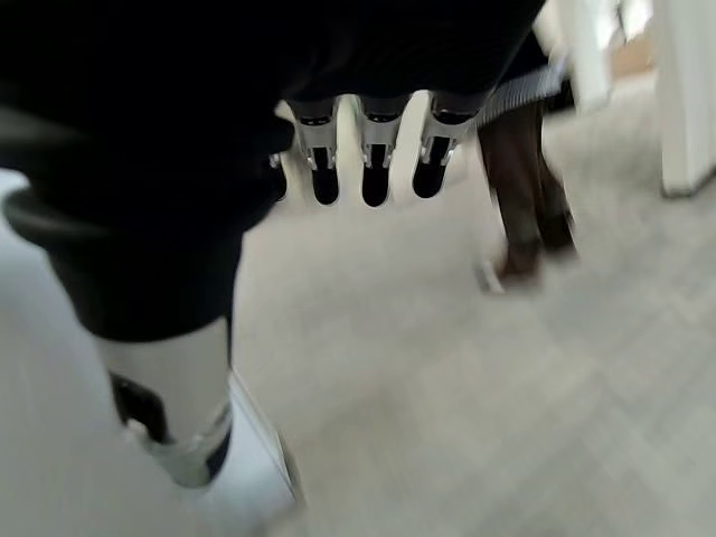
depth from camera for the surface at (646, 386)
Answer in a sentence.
It's 81.2 centimeters away.
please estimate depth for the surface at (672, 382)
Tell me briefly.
About 79.6 centimeters.
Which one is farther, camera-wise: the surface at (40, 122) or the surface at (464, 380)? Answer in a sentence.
The surface at (464, 380) is the farther one.
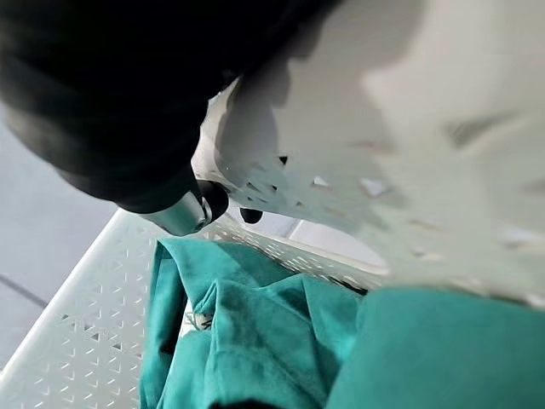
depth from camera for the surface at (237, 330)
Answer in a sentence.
It's 10.4 centimeters away.
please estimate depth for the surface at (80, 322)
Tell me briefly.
About 17.9 centimeters.
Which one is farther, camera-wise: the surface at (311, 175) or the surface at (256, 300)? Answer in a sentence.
The surface at (256, 300) is the farther one.
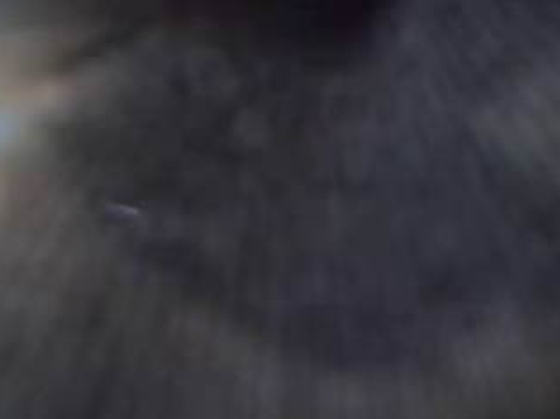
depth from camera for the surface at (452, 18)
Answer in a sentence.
It's 6.6 centimeters away.
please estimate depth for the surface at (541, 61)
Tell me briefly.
About 6.1 centimeters.
